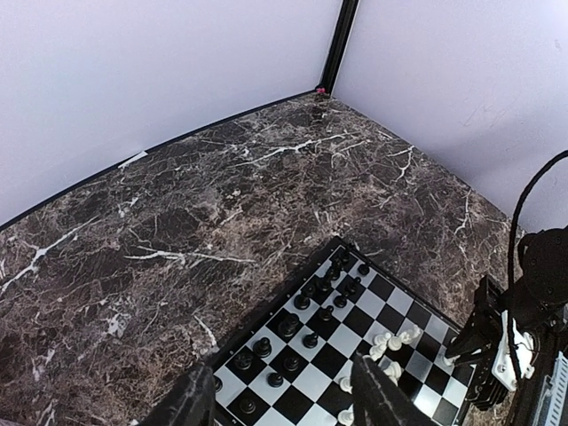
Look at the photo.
Q: Tell me if the point at column 237, row 381 is farther away than the point at column 175, row 188. Return JSON.
A: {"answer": false}
Q: Find the depth of the point at column 477, row 232. Give it in cm. Return JSON.
A: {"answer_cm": 51.0}
Q: Estimate depth: the point at column 337, row 231. Give it in cm. Return JSON.
A: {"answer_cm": 45.1}
Q: Which of the point at column 490, row 59 and the point at column 388, row 17 is the camera farther from? Return JSON.
A: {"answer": "point at column 388, row 17"}
Q: Please estimate how far the point at column 175, row 188 lies from the point at column 477, row 232. Give it in cm. Return JSON.
A: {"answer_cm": 56.1}
Q: Tell me the distance from the viewpoint to the point at column 207, row 128. Give it in cm. Return JSON.
A: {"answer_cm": 59.9}
